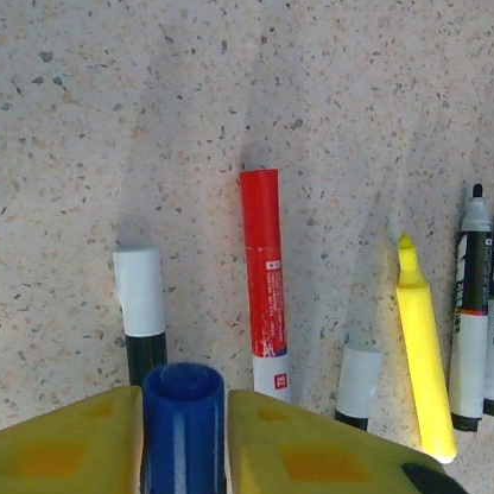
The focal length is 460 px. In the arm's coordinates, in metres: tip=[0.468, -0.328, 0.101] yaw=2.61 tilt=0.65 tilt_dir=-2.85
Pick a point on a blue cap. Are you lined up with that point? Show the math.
Blue cap: at (184, 393)
Going straight down, the gripper lands at: (184, 413)
Offset right in the image ≈ -0.001 m
Offset up in the image ≈ 0.006 m
Image right, in the arm's axes = (cos(yaw), sin(yaw)) = (cos(2.61), sin(2.61)) = (-0.862, 0.507)
Image up, in the arm's axes = (-sin(yaw), cos(yaw)) = (-0.507, -0.862)
Move = offset right * image right + offset up * image up = -0.001 * (-0.862, 0.507) + 0.006 * (-0.507, -0.862) = (-0.002, -0.006) m
Target = tip + move = (0.468, -0.328) + (-0.002, -0.006) = (0.466, -0.334) m
Distance to move = sqrt((-0.002)^2 + (-0.006)^2) = 0.006 m
Lined up (within 0.02 m)? 0.006 < 0.02, so yes
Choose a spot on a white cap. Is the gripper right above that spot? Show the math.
White cap: at (137, 263)
Going straight down, the gripper lands at: (184, 413)
Offset right in the image ≈ 0.017 m (measured in the arm's xy plane; from this camera angle, the point appears left of the landing spot)
Offset up in the image ≈ 0.026 m
Image right, in the arm's axes = (cos(yaw), sin(yaw)) = (cos(2.61), sin(2.61)) = (-0.862, 0.507)
Image up, in the arm's axes = (-sin(yaw), cos(yaw)) = (-0.507, -0.862)
Move = offset right * image right + offset up * image up = 0.017 * (-0.862, 0.507) + 0.026 * (-0.507, -0.862) = (-0.028, -0.014) m
Target = tip + move = (0.468, -0.328) + (-0.028, -0.014) = (0.440, -0.342) m
Distance to move = sqrt((-0.028)^2 + (-0.014)^2) = 0.031 m
Lined up (within 0.02 m)? 0.031 >= 0.02, so no
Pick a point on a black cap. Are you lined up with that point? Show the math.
Black cap: at (493, 407)
Going straight down, the gripper lands at: (184, 413)
Offset right in the image ≈ 0.225 m
Offset up in the image ≈ -0.058 m
Image right, in the arm's axes = (cos(yaw), sin(yaw)) = (cos(2.61), sin(2.61)) = (-0.862, 0.507)
Image up, in the arm's axes = (-sin(yaw), cos(yaw)) = (-0.507, -0.862)
Move = offset right * image right + offset up * image up = 0.225 * (-0.862, 0.507) + (-0.058) * (-0.507, -0.862) = (-0.165, 0.164) m
Target = tip + move = (0.468, -0.328) + (-0.165, 0.164) = (0.303, -0.164) m
Distance to move = sqrt((-0.165)^2 + 0.164^2) = 0.233 m
Lined up (within 0.02 m)? 0.233 >= 0.02, so no
